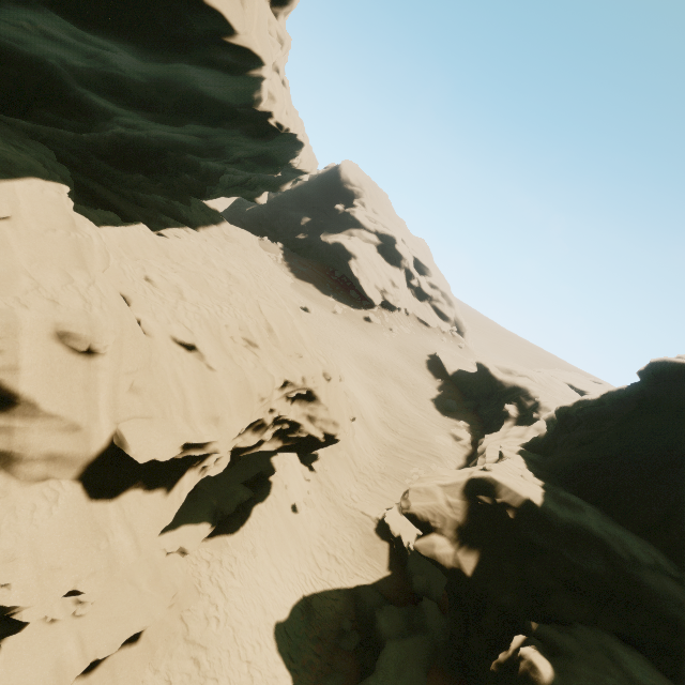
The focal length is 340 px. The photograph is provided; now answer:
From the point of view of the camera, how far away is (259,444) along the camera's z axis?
40.0 feet

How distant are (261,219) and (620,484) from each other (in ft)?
210

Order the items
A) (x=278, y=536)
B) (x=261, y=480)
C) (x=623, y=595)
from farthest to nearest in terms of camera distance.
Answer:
(x=261, y=480) > (x=278, y=536) > (x=623, y=595)

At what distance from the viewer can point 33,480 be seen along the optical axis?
6.36 meters

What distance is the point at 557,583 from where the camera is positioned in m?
11.1

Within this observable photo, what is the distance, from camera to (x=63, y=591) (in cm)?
575

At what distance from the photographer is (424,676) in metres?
11.9

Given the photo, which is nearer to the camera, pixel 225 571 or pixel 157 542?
pixel 157 542

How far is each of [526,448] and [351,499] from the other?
38.0 ft

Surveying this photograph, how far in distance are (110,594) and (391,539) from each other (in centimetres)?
1293

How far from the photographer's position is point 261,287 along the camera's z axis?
15.2m

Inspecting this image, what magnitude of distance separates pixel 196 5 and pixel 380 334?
43.4 metres

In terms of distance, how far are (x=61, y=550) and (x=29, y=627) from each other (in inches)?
156

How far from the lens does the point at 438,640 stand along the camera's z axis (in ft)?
42.7

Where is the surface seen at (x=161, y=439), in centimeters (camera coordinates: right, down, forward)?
(-401, 214, 757)

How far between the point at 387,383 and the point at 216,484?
24.6 m

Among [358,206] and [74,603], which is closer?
[74,603]

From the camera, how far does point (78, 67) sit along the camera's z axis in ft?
32.8

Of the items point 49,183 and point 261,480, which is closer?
point 49,183

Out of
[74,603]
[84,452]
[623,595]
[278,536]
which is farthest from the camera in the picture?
[278,536]

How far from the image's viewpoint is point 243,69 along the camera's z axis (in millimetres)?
7969

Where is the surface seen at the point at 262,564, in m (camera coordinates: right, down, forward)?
(-3.09, 8.60, 13.27)

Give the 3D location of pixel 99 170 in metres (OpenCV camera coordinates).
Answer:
(-12.85, -9.07, 18.08)
